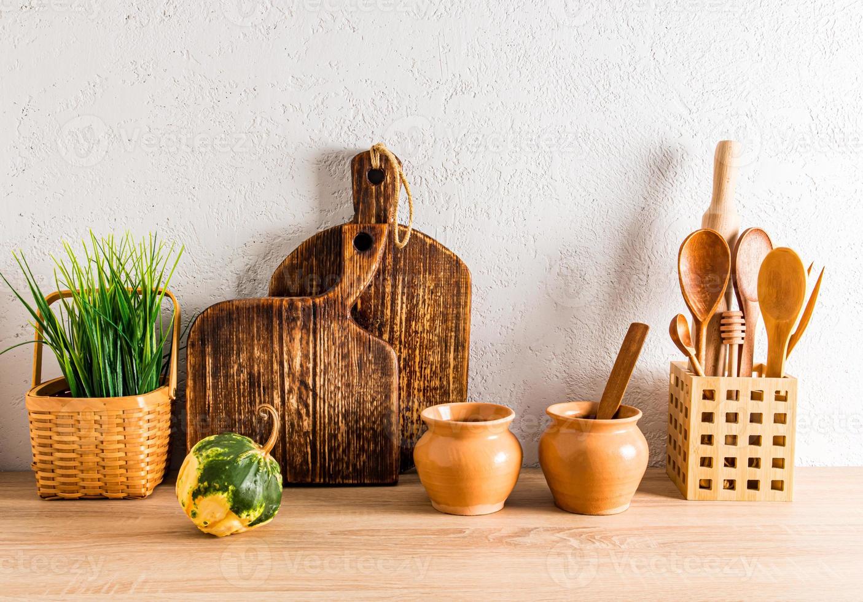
Let me check the distance from the ornamental gourd seen at (231, 482) to the clay jar seen at (468, 457). In mm, please. Return JSON.
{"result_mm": 202}
How far is the wicker basket seen at (98, 433) away from the rolling pin seen at (729, 231)? In mm, please. Return JSON.
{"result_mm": 627}
From this vantage point, how far off is the wooden spoon in pot seen at (749, 286)? In mm, please. Return JSON.
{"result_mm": 814}
how far the wooden spoon in pot seen at (749, 286) from point (636, 252)
In mm, please. Return JSON.
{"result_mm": 118}
